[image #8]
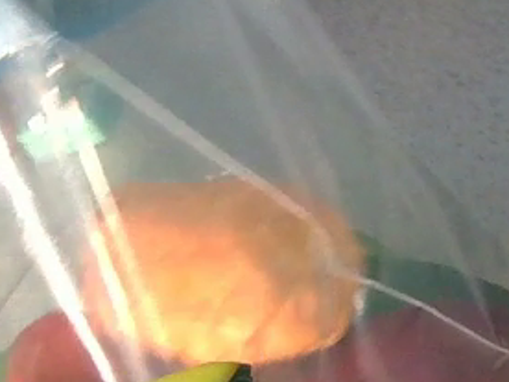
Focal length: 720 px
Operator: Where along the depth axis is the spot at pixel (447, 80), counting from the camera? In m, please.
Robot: about 0.453 m
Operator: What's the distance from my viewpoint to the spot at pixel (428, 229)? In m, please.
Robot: about 0.378 m
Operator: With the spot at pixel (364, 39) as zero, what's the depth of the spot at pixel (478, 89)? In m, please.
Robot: about -0.081 m
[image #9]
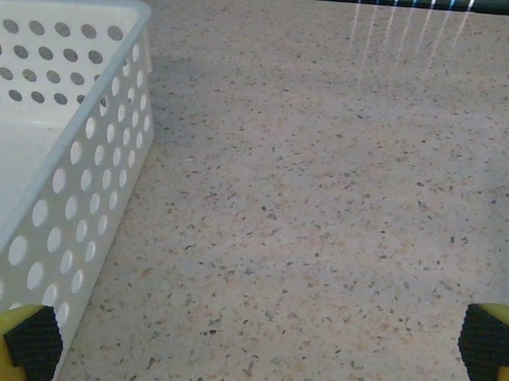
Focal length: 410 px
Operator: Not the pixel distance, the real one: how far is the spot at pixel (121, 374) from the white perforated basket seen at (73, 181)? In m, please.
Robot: about 0.079 m
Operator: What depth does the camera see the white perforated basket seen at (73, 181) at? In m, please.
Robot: about 0.149 m
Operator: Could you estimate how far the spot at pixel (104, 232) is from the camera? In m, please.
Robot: about 0.190 m
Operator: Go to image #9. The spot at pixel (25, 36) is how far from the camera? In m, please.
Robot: about 0.234 m
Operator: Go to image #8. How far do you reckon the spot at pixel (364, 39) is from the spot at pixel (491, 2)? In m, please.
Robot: about 0.095 m
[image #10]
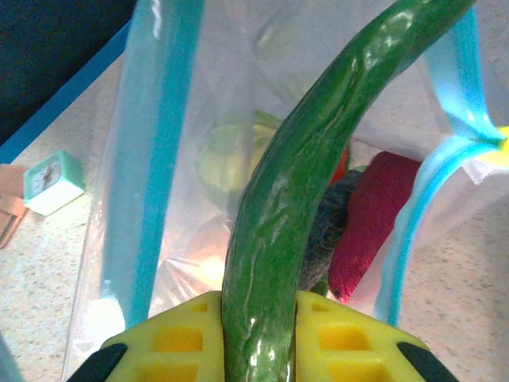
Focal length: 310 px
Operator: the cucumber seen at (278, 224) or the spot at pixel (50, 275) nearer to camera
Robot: the cucumber seen at (278, 224)
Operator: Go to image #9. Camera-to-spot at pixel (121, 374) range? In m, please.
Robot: about 0.164 m
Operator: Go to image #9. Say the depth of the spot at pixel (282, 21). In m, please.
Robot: about 0.372 m
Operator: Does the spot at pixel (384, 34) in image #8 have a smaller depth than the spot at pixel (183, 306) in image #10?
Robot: nope
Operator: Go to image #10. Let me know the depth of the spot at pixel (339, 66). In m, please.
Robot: about 0.065 m
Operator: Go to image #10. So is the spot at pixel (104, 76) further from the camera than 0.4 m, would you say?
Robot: yep
